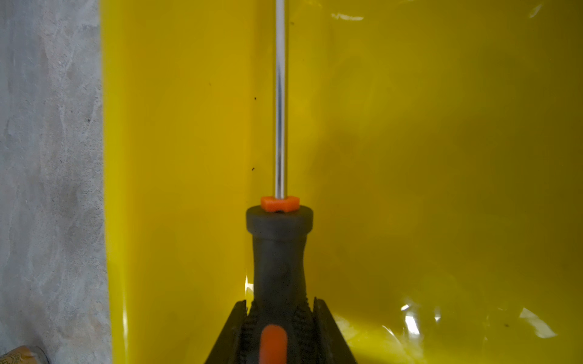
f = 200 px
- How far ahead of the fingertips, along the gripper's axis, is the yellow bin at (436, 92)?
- 3.2 cm
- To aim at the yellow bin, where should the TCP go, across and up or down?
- 6.3 cm to the right, 8.3 cm up
